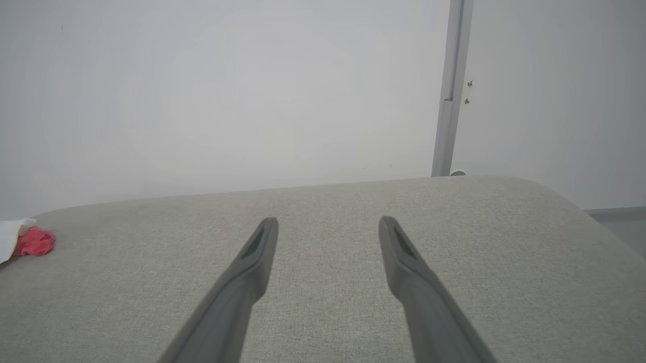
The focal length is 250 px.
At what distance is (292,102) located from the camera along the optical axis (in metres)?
0.571

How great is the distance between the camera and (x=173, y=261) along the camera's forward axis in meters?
0.317

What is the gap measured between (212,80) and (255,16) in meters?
0.164

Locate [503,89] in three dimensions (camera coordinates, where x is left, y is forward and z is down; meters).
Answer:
(-0.428, 0.573, -0.215)

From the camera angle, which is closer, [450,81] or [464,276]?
[464,276]

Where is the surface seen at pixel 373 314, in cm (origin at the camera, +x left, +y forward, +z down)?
(-4.7, 22.7, 12.3)

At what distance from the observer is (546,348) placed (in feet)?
0.613

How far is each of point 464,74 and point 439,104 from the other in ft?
0.269

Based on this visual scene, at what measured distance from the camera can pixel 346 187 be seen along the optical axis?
1.454 feet

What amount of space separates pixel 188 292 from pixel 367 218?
0.238 metres

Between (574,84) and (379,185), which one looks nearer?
(379,185)

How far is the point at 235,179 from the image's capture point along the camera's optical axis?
26.27 inches

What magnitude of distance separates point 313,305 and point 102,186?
755 mm

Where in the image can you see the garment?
(32, 241)

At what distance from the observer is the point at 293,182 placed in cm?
66.6

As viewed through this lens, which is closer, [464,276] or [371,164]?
[464,276]

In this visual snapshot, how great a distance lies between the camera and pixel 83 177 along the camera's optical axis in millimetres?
666

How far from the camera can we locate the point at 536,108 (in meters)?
0.591
